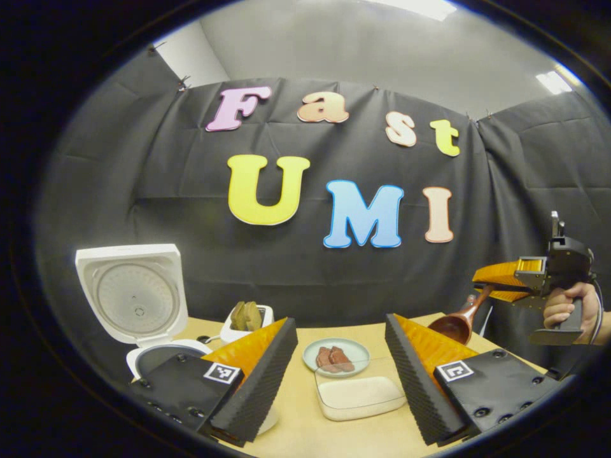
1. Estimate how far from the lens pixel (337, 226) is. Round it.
0.85 meters.
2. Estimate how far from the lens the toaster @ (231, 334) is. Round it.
0.46 meters.
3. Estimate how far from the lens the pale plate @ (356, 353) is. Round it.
0.55 meters.
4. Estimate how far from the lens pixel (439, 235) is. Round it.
0.84 meters.
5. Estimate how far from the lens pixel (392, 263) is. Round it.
0.85 meters.
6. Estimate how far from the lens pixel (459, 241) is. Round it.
0.85 meters.
